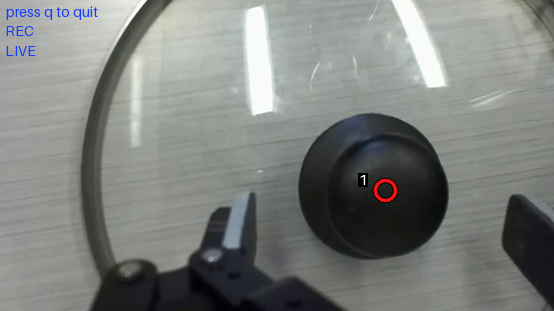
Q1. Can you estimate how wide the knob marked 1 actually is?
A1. 5.8cm

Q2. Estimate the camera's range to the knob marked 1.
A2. 16.8cm

